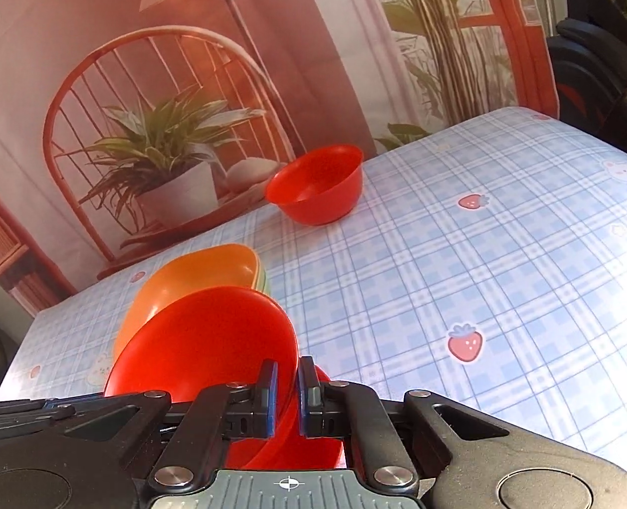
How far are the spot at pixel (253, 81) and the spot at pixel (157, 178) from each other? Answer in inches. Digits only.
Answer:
9.1
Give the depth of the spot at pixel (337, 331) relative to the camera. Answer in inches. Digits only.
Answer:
11.8
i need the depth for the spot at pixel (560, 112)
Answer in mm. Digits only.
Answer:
679
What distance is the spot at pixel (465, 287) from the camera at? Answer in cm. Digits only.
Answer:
28.0
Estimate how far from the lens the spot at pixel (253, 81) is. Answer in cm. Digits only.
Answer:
53.4
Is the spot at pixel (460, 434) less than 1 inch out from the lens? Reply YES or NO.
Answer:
NO
